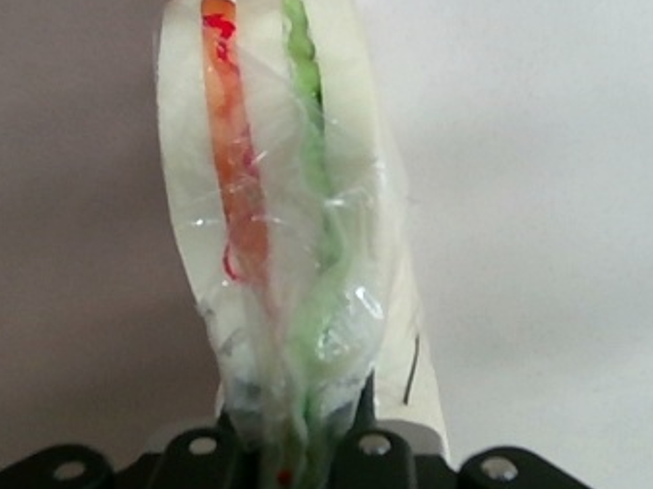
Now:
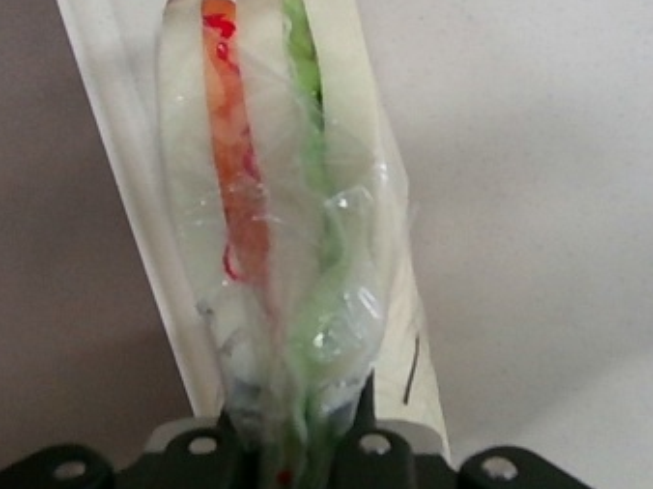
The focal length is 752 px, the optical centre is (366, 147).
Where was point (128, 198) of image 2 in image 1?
hidden
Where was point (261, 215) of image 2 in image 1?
moved
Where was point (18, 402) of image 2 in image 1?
[134, 382]
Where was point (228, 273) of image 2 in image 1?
moved
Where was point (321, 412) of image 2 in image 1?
moved
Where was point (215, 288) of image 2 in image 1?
moved
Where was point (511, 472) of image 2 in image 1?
on the gripper
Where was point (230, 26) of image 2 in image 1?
moved
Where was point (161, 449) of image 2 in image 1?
on the gripper
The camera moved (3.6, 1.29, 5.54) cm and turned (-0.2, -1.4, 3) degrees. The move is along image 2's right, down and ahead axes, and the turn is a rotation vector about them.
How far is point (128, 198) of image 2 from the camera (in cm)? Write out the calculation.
Same point in image 1: hidden, so can't triangulate
Estimated depth ≈ 22.6 cm
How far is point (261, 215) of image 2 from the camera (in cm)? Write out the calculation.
Same point in image 1: it moved, so can't triangulate
Estimated depth ≈ 13.9 cm
